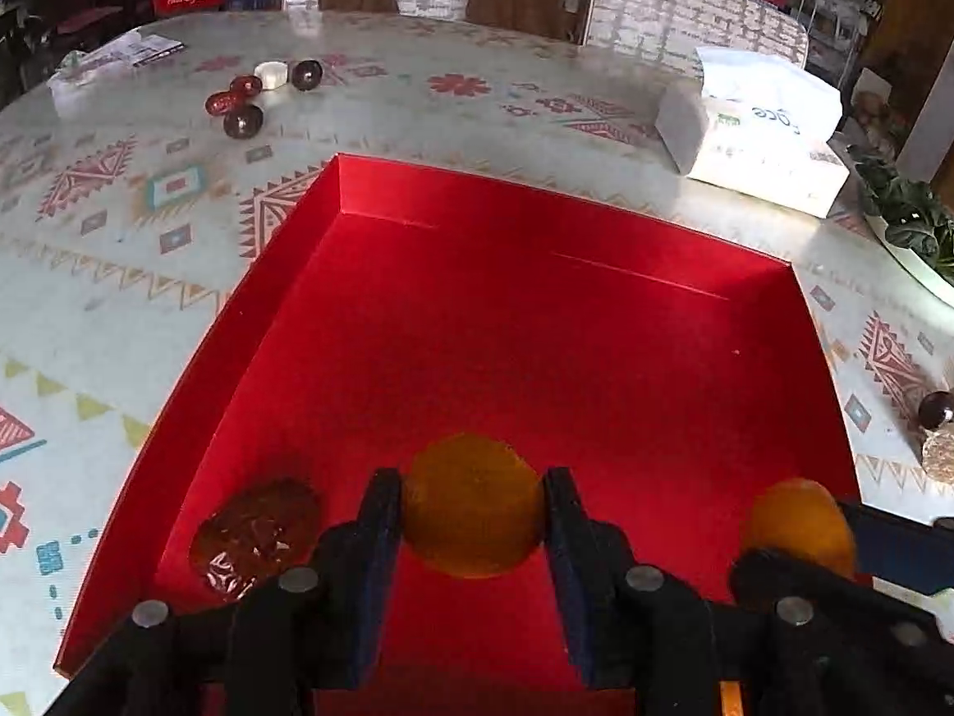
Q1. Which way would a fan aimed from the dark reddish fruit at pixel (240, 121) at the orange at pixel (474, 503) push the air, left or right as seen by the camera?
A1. right

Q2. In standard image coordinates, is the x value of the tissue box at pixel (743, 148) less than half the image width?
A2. no

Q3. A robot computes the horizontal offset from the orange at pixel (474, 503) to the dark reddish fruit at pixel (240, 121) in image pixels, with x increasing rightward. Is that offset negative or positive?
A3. negative

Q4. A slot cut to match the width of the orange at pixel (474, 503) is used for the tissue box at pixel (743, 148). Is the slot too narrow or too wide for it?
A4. too narrow

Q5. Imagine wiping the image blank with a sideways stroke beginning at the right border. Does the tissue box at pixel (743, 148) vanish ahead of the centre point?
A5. yes

